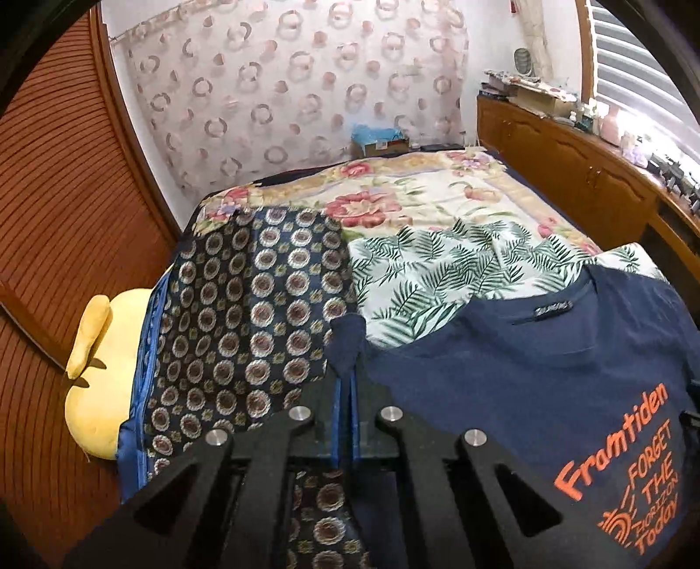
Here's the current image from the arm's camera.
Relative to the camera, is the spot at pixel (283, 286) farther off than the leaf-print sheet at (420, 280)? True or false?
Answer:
false
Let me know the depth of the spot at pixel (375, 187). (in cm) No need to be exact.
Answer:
100
